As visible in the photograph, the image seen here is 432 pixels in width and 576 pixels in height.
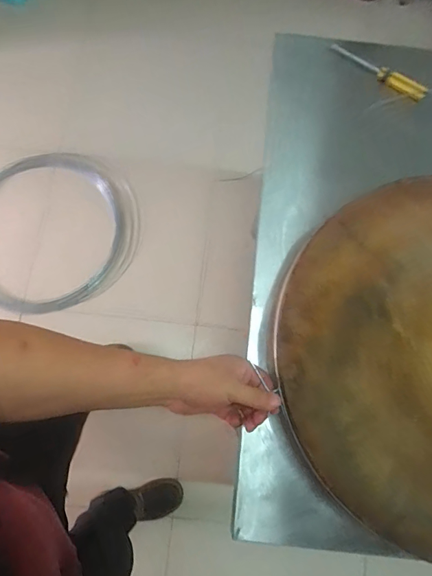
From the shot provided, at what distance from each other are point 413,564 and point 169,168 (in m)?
1.59

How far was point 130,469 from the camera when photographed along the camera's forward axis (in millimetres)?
1172

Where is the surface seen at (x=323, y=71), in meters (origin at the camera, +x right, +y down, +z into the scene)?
(0.186, -0.374, 0.677)

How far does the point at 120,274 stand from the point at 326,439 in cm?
109.3

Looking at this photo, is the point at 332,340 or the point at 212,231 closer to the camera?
the point at 332,340

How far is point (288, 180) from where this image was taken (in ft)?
2.64

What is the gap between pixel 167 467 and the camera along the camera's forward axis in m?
1.22

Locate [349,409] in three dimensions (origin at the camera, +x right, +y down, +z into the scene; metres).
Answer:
(0.155, 0.142, 0.459)

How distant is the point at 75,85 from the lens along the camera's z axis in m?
1.82

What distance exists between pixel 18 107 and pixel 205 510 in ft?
5.90

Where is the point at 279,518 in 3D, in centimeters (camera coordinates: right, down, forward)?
(8.2, 30.0, 51.2)

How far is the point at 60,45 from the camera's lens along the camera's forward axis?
1.74m

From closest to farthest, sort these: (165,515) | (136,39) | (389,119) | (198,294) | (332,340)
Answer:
(332,340) → (389,119) → (165,515) → (198,294) → (136,39)

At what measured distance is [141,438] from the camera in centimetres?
119.1

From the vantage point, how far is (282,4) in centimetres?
171.5

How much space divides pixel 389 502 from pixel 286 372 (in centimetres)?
17.6

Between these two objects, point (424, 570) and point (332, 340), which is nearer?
point (332, 340)

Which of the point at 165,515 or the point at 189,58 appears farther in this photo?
the point at 189,58

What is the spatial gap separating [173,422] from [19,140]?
4.733 ft

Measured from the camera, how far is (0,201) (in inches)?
61.25

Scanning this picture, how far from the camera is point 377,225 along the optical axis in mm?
504

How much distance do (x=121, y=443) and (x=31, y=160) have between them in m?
1.07

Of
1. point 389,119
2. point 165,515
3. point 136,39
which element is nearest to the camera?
point 389,119
